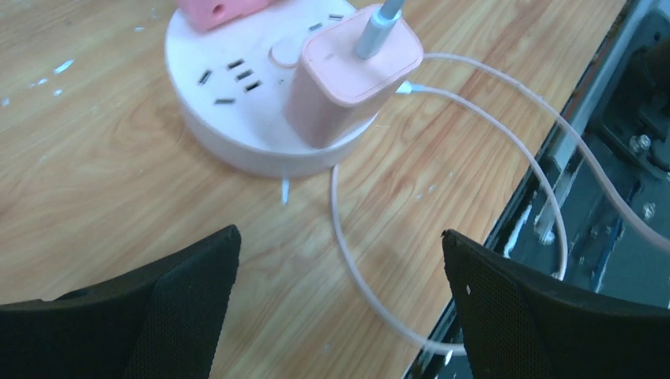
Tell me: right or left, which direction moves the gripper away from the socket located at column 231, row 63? Right
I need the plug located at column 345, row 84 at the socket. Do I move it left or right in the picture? Left
